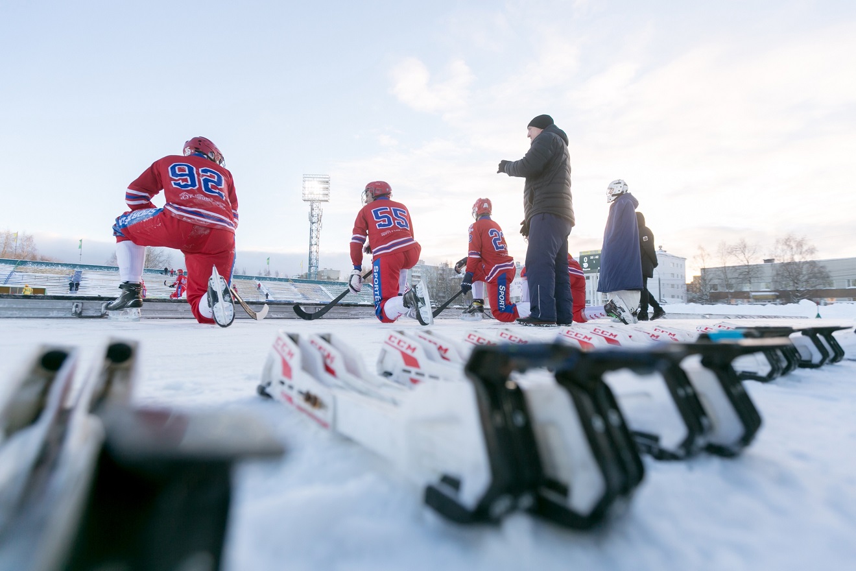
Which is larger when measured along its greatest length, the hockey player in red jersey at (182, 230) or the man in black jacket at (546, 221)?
The man in black jacket is the bigger object.
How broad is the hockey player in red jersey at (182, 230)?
About 91 centimeters across.
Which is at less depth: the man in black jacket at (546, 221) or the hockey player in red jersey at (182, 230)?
The hockey player in red jersey is closest.
